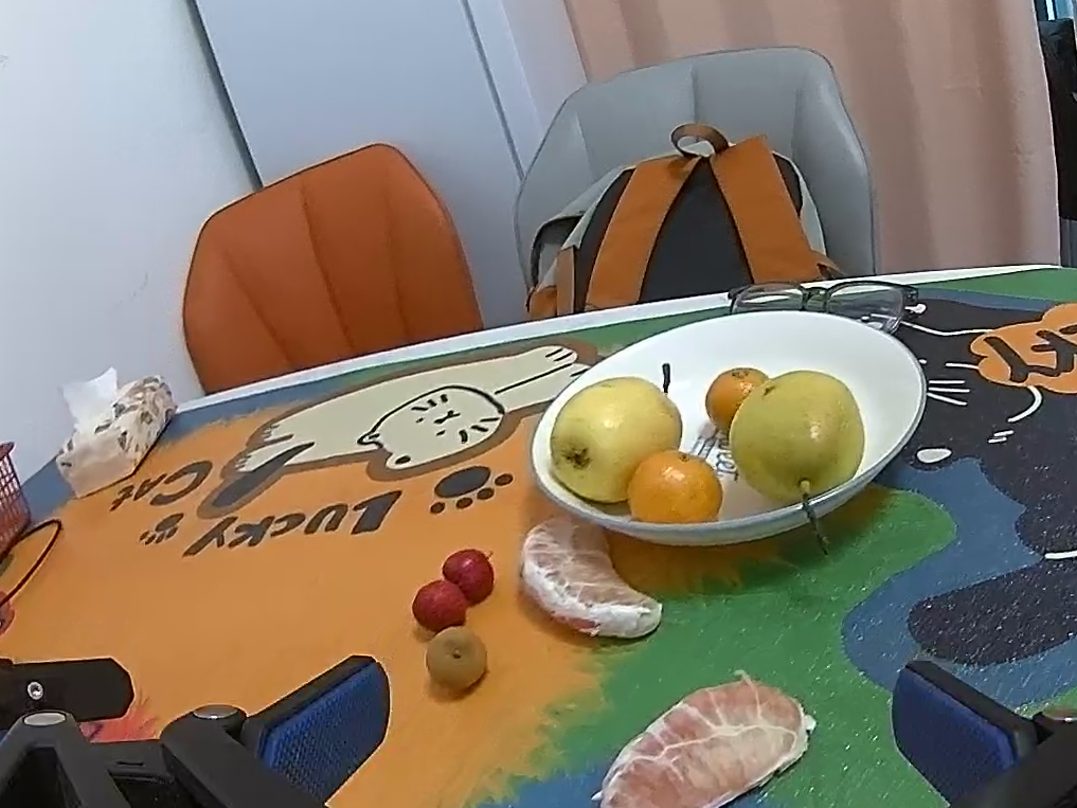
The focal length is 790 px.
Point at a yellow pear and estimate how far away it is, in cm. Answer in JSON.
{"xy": [799, 432], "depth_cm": 33.1}
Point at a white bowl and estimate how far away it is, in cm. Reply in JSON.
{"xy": [774, 341], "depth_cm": 47.0}
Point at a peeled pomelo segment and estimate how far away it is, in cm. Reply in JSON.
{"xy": [728, 738], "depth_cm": 26.2}
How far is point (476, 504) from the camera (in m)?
0.462
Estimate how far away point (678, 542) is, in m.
0.353
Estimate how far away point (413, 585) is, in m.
0.411
